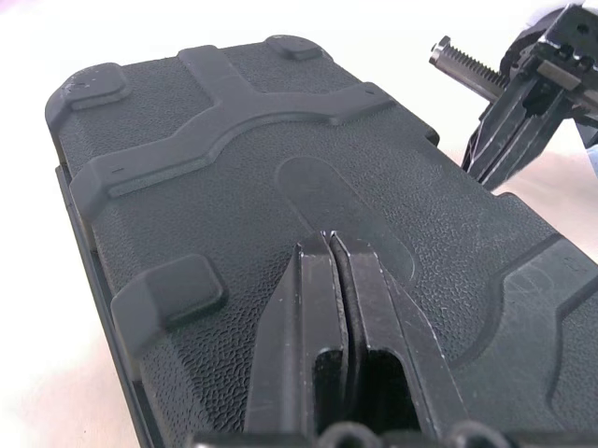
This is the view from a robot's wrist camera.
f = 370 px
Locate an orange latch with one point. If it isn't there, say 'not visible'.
not visible
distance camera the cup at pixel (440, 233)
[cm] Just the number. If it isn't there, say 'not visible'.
not visible
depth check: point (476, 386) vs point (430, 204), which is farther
point (430, 204)
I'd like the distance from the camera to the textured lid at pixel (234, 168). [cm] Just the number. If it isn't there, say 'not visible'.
13.2
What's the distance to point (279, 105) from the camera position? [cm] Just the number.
15.7
